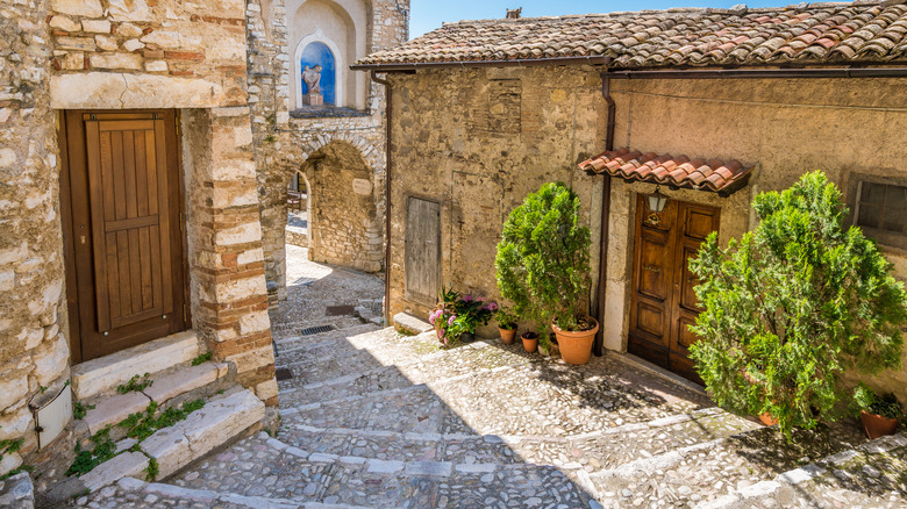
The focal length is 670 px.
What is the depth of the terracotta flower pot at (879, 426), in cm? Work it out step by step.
Edges: (859, 416), (898, 425)
Real size ~ 30.2 cm
Size in pixels = sqrt((898 - 859)**2 + (425 - 416)**2) = 40 px
Distance from the camera = focal length * real size / size in pixels = 670 * 30.2 / 40 = 505.9 cm
